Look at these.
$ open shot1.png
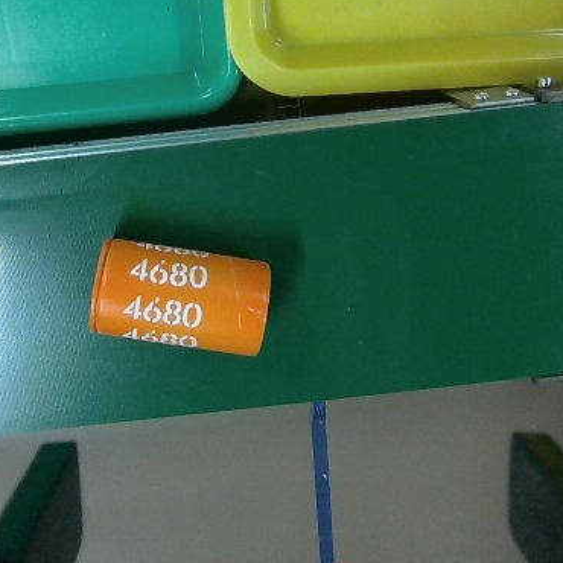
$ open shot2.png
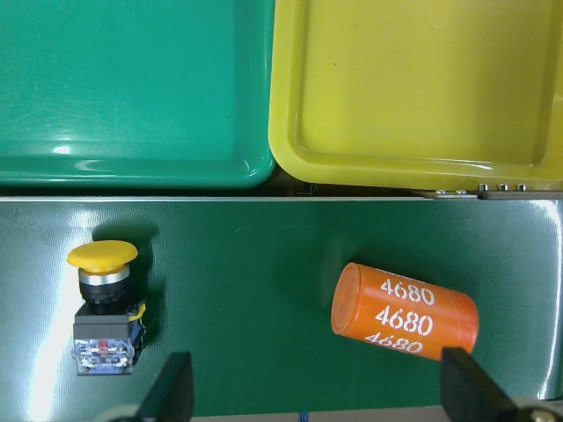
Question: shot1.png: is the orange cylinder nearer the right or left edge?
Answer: left

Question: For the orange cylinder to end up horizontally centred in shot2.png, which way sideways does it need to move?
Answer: left

